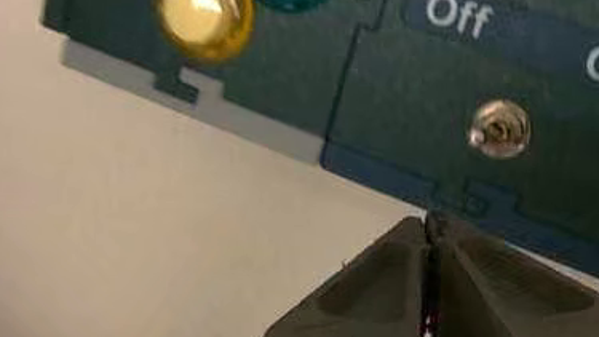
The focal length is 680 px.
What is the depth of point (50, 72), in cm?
34.4
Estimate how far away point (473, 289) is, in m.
0.10
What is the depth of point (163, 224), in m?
0.34
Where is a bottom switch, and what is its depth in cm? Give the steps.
Position in the image: (499, 128)
Edges: (471, 119), (529, 139)
Span in pixels = √((529 - 471)² + (139 - 119)²) = 61 px
True span ≈ 1.7 cm
Depth = focal length × true span / span in pixels = 680 × 1.7 / 61 = 19.0 cm
